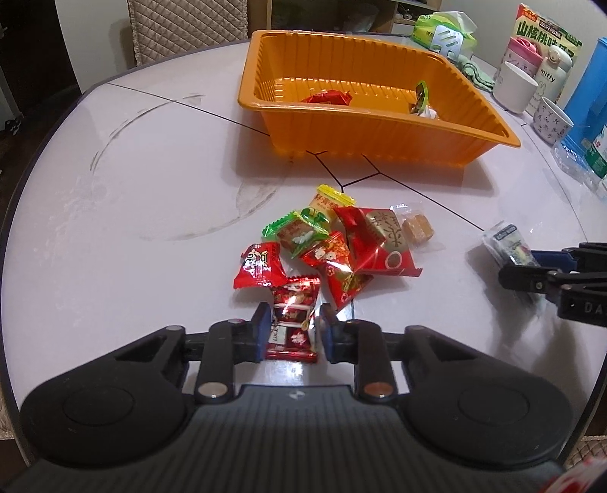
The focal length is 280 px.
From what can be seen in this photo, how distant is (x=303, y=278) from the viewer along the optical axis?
0.572ft

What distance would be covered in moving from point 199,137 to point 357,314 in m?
0.225

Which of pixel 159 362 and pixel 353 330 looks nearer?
pixel 159 362

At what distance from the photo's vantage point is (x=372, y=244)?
0.176 metres

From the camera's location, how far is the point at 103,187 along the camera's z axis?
0.224 m

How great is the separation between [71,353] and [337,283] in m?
0.200

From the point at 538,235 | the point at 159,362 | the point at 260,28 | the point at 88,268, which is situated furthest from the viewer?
the point at 260,28

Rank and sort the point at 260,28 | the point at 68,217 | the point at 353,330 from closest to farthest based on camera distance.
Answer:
the point at 353,330, the point at 68,217, the point at 260,28

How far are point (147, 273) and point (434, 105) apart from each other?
0.400 metres

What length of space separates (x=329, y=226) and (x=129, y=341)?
0.162m

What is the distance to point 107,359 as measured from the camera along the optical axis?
2.47 inches

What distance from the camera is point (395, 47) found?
1.012 ft

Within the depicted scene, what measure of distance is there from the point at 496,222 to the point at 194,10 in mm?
1081

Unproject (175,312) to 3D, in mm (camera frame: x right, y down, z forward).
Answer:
(-81, 49, 173)

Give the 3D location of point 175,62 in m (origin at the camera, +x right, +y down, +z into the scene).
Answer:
(-0.205, -0.297, 0.375)

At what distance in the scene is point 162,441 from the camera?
0.040 metres

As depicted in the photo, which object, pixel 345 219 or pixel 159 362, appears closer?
pixel 159 362

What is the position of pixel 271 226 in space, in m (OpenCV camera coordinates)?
(-0.019, -0.009, 0.203)

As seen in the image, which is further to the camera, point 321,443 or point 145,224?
point 145,224

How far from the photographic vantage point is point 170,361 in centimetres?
7.2

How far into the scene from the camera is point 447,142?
0.756 ft

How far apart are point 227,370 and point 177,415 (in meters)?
0.022

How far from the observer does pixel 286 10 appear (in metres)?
1.038
